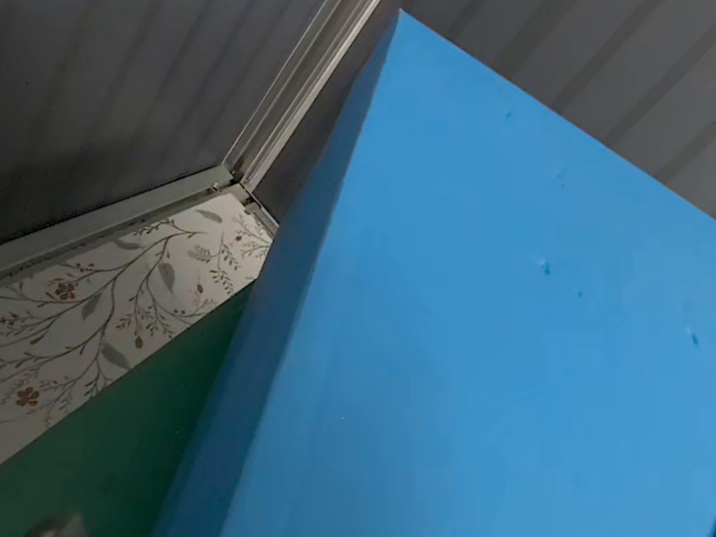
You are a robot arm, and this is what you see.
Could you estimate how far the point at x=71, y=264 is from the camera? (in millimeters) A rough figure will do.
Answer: 559 millimeters
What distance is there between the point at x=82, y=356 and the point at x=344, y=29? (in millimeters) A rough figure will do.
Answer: 394 millimeters
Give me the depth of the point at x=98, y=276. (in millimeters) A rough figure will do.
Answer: 567 millimeters
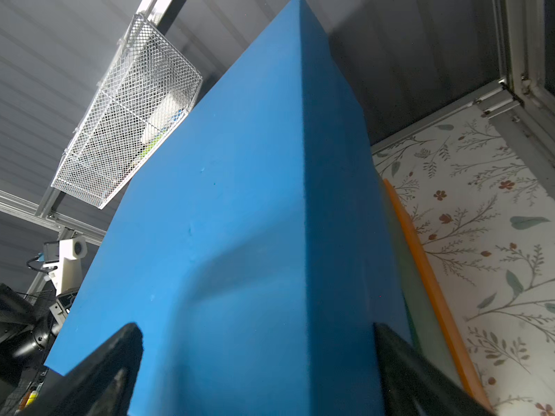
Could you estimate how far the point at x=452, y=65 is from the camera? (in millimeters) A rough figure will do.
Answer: 441 millimeters
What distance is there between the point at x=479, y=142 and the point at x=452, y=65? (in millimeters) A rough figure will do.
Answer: 144 millimeters
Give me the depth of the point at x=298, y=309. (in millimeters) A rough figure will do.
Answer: 75 millimeters
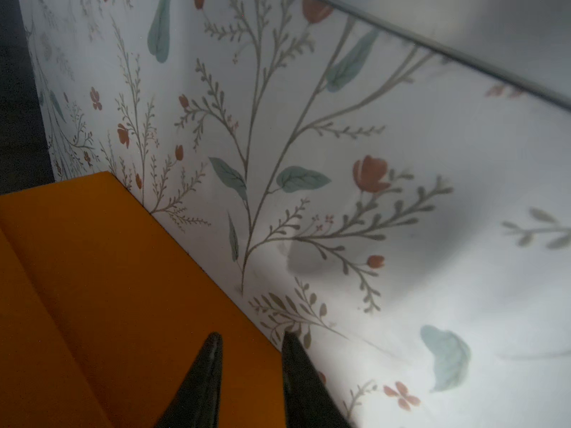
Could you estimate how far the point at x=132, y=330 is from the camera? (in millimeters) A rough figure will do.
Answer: 113 millimeters
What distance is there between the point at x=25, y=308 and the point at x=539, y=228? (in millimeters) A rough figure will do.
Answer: 190 millimeters
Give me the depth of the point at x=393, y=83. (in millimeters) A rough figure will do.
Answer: 74 millimeters
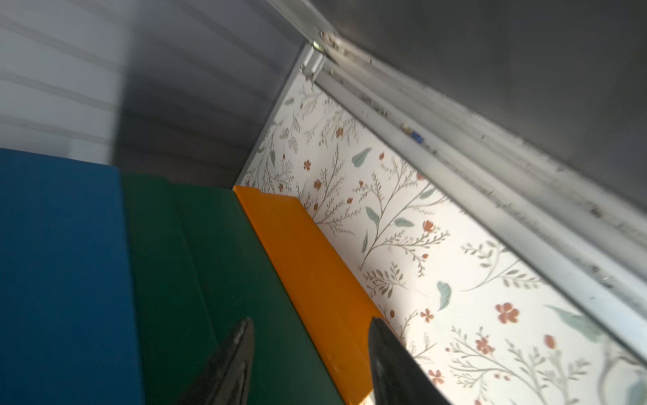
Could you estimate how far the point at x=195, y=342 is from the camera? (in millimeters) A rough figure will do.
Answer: 142 millimeters
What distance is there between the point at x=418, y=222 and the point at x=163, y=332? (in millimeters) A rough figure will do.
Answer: 248 millimeters
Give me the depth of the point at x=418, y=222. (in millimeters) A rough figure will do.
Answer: 266 millimeters
